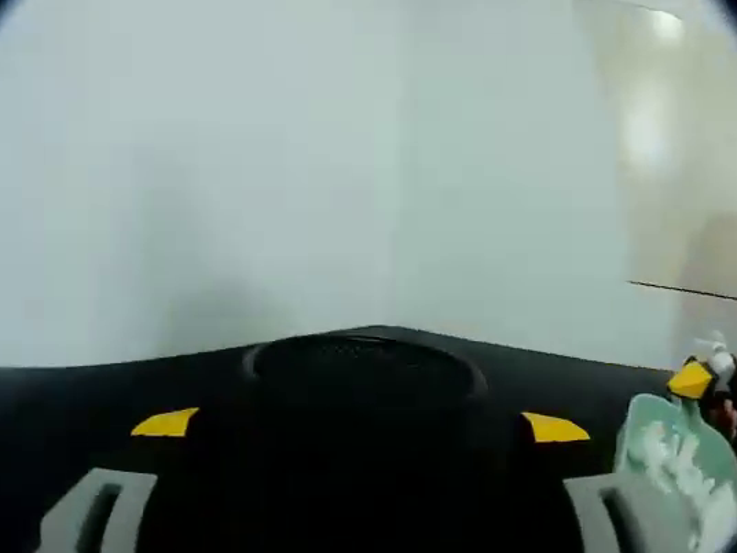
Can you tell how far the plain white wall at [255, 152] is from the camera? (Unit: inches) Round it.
15in

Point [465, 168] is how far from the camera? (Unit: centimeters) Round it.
57cm

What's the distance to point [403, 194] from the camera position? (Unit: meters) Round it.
0.66m

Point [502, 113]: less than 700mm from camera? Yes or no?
Yes

